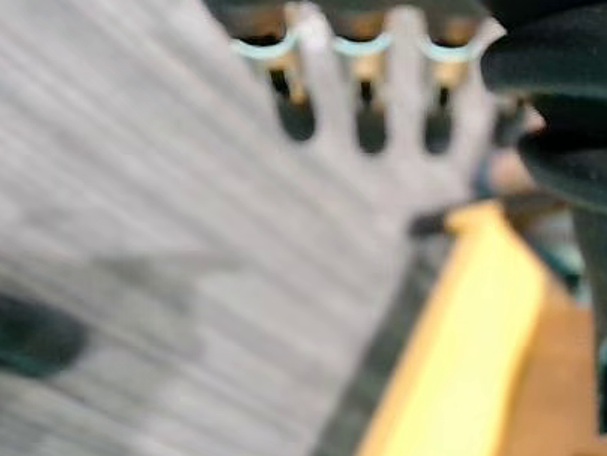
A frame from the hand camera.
Compare the depth of point (487, 399) and point (360, 165). Which is farther?
point (360, 165)
Say whether point (435, 167) is located less than 130 cm from the camera that shot this.
yes
How long would a straight line from point (451, 11) to point (487, 399) be?
approx. 53.5 cm
So is point (477, 210) further from the camera than 80 cm, would you say?
no
